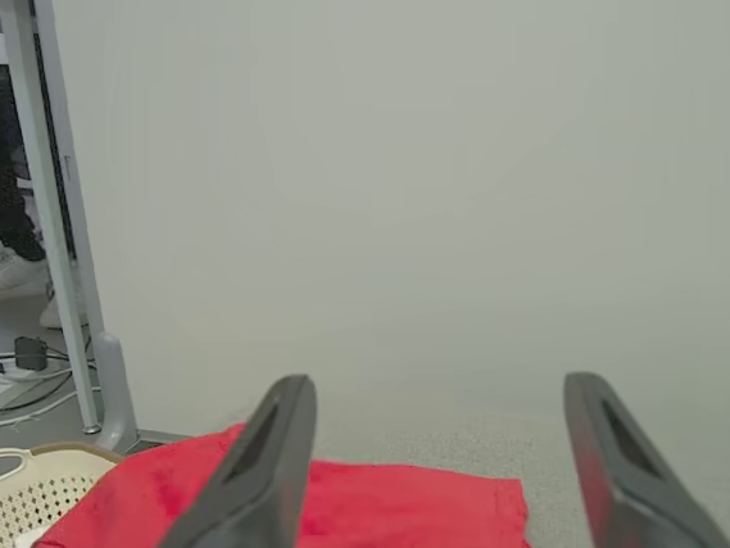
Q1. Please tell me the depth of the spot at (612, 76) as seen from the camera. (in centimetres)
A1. 70.1 centimetres, roughly.

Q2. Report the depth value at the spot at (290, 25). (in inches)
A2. The depth is 31.8 inches.

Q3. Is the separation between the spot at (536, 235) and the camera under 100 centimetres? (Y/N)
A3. Y

